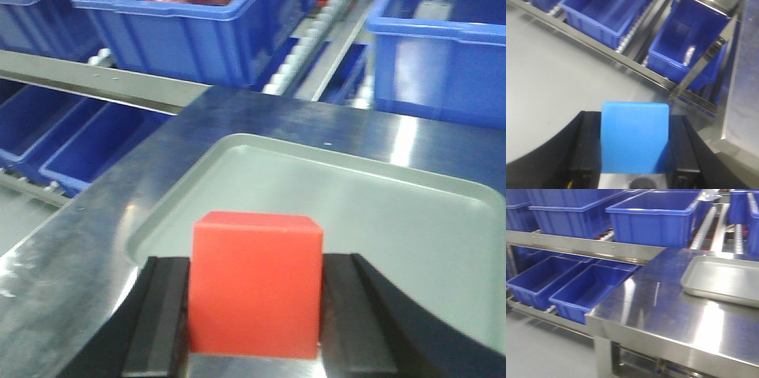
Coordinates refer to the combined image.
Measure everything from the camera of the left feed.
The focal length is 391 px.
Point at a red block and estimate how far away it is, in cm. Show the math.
Pixel: (255, 284)
Opposite edges: (189, 281), (321, 288)
Apparent size = √((321 − 189)² + (288 − 281)²) = 132 px
Actual size ≈ 3.4 cm
Depth = focal length × actual size / apparent size = 391 × 3.4 / 132 = 10.1 cm
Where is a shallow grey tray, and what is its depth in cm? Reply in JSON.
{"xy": [348, 196], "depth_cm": 44.6}
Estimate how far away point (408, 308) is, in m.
0.083
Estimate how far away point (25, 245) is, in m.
0.461
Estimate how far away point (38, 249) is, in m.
0.451
